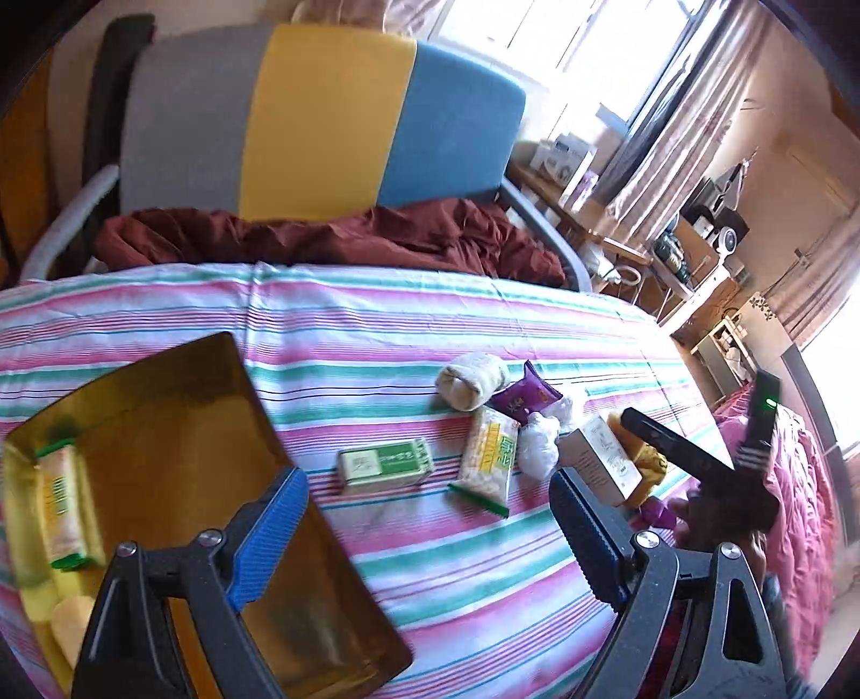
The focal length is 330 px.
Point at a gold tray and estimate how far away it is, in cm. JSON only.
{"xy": [160, 430], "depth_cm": 21.0}
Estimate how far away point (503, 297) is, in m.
0.483
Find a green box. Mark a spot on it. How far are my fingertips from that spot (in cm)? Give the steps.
Where the fingertips would meet: pixel (426, 460), depth ~ 13.1 cm
Green box: pixel (384, 463), depth ~ 24.1 cm
Ahead = object depth - fingertip depth = 24.1 - 13.1 = 11.0 cm
Right of the fingertips ~ -3.2 cm
Down from the fingertips ~ 3.2 cm
Straight-line distance = sqrt(ahead**2 + right**2 + down**2) = sqrt(11.0**2 + (-3.2)**2 + 3.2**2) = 11.9 cm
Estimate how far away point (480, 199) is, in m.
0.911
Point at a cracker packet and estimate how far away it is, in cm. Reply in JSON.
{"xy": [489, 457], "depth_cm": 29.0}
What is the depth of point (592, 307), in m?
0.585
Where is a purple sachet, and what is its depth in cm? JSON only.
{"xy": [523, 398], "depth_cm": 33.9}
